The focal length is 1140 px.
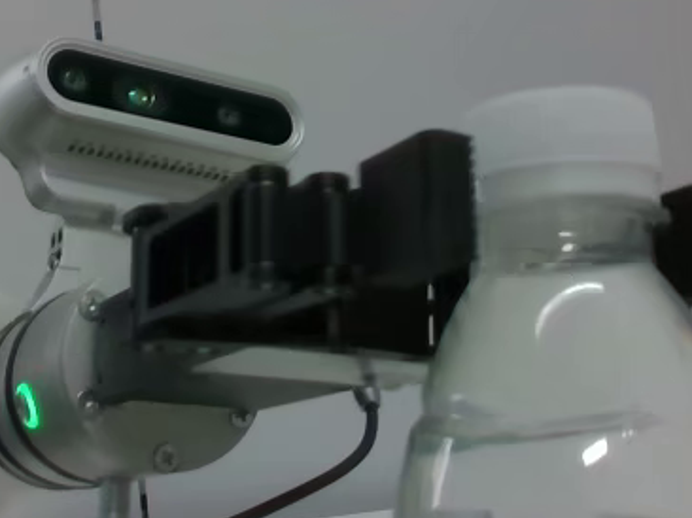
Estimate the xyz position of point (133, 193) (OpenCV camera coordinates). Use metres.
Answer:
(-0.062, -0.019, 0.330)

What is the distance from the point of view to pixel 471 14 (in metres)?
0.732

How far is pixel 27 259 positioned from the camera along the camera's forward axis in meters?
0.688

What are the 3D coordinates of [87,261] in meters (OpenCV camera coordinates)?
(-0.075, 0.001, 0.331)

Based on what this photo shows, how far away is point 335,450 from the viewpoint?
2.535 feet

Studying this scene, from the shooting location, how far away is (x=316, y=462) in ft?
2.529

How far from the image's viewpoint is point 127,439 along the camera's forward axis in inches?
11.64

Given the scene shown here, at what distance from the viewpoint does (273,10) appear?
27.54 inches

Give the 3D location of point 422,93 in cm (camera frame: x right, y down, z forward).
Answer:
(4.9, -10.6, 73.5)

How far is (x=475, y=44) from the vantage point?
0.737 metres

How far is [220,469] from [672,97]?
390mm

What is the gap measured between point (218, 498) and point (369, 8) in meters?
0.334

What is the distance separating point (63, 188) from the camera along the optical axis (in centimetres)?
31.6

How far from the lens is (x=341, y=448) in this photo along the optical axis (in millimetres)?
774
